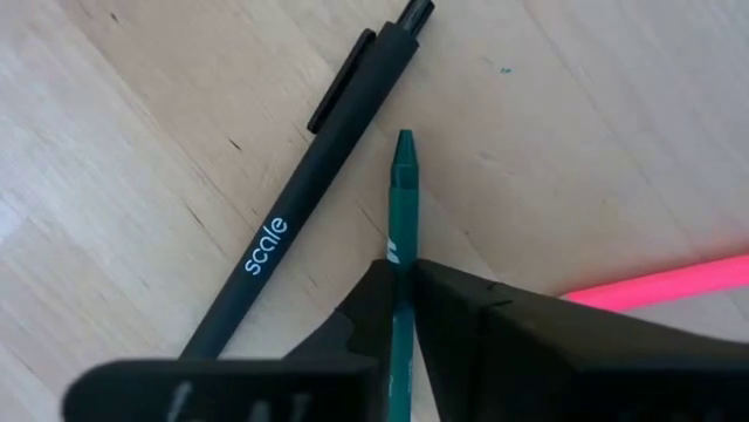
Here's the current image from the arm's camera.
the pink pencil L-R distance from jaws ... Right: 0.07 metres.
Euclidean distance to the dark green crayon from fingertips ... 0.03 metres.
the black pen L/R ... Left.
